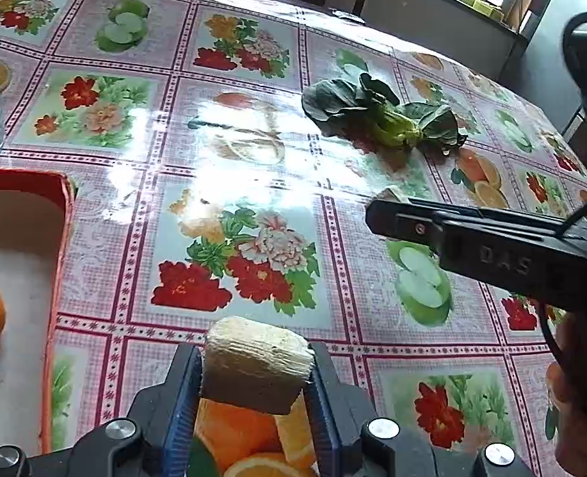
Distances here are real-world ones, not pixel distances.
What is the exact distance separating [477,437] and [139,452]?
200 millimetres

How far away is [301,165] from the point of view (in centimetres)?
29.9

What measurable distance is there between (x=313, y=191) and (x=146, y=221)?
121mm

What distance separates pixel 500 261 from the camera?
0.12 metres

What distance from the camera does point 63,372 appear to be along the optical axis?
0.15 meters

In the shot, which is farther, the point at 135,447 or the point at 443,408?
the point at 443,408

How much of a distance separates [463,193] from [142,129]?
0.962ft

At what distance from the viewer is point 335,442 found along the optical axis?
0.251 ft

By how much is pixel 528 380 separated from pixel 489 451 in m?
0.21

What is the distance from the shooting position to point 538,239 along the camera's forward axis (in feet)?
0.42

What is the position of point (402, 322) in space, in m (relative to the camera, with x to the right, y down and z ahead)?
(0.068, 0.051, 0.232)

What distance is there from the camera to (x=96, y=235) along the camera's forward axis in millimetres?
202

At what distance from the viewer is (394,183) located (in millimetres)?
325

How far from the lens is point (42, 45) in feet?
0.92

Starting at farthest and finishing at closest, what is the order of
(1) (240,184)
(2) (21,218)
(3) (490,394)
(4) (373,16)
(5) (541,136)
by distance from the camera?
1. (4) (373,16)
2. (5) (541,136)
3. (1) (240,184)
4. (3) (490,394)
5. (2) (21,218)

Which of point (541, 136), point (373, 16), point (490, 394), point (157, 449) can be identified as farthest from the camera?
point (373, 16)

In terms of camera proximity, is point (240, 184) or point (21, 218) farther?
point (240, 184)

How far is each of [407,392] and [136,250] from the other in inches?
6.66

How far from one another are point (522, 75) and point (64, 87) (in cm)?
185.4

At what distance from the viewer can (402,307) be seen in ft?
0.79

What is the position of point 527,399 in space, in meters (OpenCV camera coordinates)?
(0.165, 0.108, 0.221)

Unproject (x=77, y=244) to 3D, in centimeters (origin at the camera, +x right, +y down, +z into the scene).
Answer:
(-11.9, 0.2, 19.5)

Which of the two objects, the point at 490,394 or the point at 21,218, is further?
the point at 490,394
